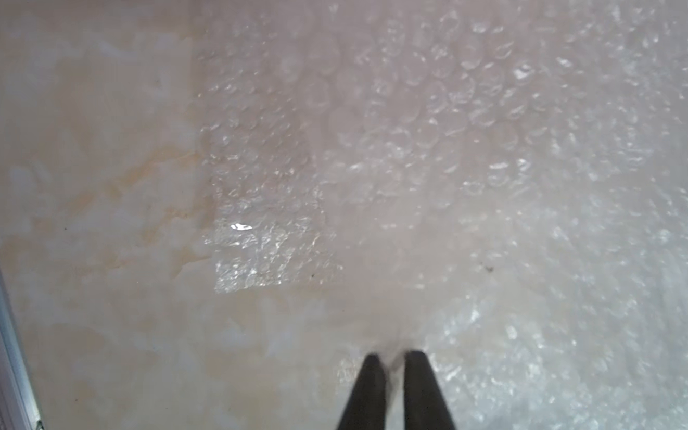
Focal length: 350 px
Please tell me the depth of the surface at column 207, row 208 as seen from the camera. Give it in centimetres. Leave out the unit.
23.1
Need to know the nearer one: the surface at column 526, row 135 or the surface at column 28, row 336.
surface at column 526, row 135
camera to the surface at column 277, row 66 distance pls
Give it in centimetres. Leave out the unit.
20.6
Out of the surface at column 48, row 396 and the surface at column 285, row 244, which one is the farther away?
surface at column 48, row 396
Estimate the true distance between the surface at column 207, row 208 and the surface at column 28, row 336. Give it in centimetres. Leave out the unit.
13.8
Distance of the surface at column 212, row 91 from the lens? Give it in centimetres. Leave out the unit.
21.3
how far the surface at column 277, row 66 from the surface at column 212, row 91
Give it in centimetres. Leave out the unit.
4.0
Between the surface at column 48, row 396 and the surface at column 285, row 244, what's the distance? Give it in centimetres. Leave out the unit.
18.3
